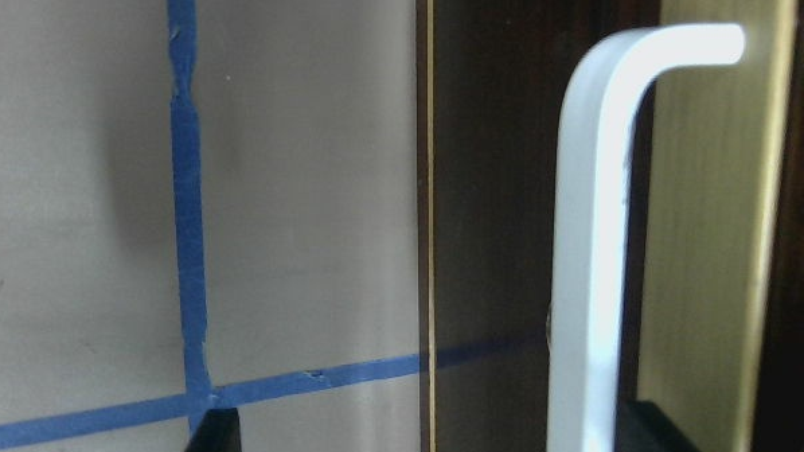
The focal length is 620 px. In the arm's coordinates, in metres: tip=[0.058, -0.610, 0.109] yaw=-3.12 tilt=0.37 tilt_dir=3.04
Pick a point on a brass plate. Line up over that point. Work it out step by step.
Brass plate: at (709, 205)
Spot straight below the gripper: (309, 291)
Offset right in the image ≈ 0.043 m
Offset up in the image ≈ 0.058 m
Image right, in the arm's axes = (cos(yaw), sin(yaw)) = (cos(-3.12), sin(-3.12)) = (-1.000, -0.022)
Image up, in the arm's axes = (-sin(yaw), cos(yaw)) = (0.022, -1.000)
Move = offset right * image right + offset up * image up = 0.043 * (-1.000, -0.022) + 0.058 * (0.022, -1.000) = (-0.042, -0.059) m
Goal = tip + move = (0.058, -0.610) + (-0.042, -0.059) = (0.016, -0.669) m
Length of the move = sqrt((-0.042)^2 + (-0.059)^2) = 0.072 m
Lined up to begin with (within 0.02 m)? 0.072 >= 0.02, so no
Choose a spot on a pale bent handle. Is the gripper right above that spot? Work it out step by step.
Pale bent handle: at (593, 273)
Spot straight below the gripper: (309, 291)
Offset right in the image ≈ 0.019 m
Offset up in the image ≈ 0.046 m
Image right, in the arm's axes = (cos(yaw), sin(yaw)) = (cos(-3.12), sin(-3.12)) = (-1.000, -0.022)
Image up, in the arm's axes = (-sin(yaw), cos(yaw)) = (0.022, -1.000)
Move = offset right * image right + offset up * image up = 0.019 * (-1.000, -0.022) + 0.046 * (0.022, -1.000) = (-0.018, -0.046) m
Goal = tip + move = (0.058, -0.610) + (-0.018, -0.046) = (0.040, -0.656) m
Length of the move = sqrt((-0.018)^2 + (-0.046)^2) = 0.049 m
Lined up (within 0.02 m)? 0.049 >= 0.02, so no
